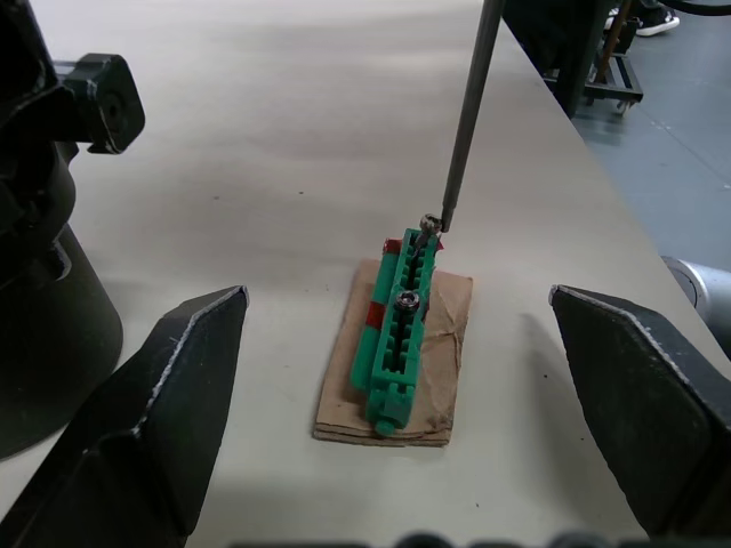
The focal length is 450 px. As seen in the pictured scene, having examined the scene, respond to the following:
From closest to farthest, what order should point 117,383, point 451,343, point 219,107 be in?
point 117,383 < point 451,343 < point 219,107

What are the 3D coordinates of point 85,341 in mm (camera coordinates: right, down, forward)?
(-56, 14, 88)

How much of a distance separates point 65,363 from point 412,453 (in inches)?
2.74

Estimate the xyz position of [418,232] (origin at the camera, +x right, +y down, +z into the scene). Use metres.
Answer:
(0.013, -0.010, 0.111)

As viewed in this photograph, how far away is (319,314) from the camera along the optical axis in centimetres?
11.4

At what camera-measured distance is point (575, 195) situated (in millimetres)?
153

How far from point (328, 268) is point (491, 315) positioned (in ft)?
0.149

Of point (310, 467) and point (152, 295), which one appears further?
point (152, 295)

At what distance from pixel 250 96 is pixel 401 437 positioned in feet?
0.547

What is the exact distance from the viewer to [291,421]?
0.094 m

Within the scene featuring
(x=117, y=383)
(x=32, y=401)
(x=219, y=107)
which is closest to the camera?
(x=117, y=383)

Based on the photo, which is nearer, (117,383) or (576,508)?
(117,383)

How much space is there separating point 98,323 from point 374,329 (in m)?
0.058

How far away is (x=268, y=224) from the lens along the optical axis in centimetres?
13.7

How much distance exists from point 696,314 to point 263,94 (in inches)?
7.20

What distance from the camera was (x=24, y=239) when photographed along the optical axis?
6.4cm

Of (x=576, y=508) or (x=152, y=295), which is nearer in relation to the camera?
(x=576, y=508)

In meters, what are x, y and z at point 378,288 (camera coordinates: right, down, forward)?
(0.003, 0.004, 0.110)

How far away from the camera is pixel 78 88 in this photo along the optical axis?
61 millimetres

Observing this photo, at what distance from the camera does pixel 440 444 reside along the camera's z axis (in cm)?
9.2

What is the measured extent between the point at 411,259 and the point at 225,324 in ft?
0.152

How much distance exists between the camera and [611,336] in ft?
0.254

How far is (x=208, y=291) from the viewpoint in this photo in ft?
0.386
